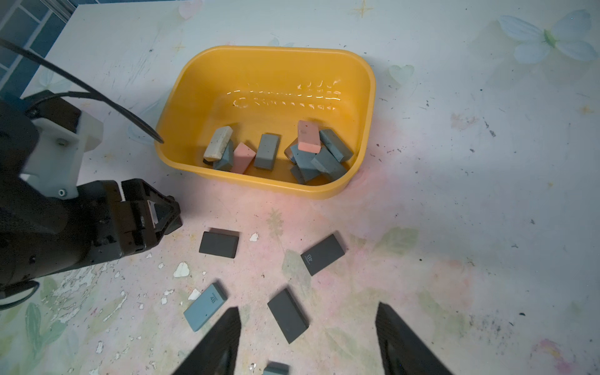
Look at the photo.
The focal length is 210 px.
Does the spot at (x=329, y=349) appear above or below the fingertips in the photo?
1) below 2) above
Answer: 1
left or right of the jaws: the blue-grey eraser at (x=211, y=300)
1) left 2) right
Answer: 1
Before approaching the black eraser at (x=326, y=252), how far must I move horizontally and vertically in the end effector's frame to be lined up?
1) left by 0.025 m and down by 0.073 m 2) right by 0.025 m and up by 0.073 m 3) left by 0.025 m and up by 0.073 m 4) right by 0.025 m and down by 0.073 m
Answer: 4
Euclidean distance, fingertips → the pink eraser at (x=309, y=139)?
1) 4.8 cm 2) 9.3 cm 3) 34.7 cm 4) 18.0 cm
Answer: 4
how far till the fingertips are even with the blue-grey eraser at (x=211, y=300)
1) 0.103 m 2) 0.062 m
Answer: 1
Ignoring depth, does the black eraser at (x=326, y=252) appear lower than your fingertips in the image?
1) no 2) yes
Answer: 1
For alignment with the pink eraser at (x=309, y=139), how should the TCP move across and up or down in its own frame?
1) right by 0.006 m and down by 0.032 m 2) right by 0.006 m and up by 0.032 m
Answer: 2
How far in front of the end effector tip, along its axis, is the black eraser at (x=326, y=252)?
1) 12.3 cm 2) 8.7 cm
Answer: 1
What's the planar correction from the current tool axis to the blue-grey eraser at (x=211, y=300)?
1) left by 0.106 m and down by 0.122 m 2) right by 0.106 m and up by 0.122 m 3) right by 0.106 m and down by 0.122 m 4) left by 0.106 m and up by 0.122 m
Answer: 1
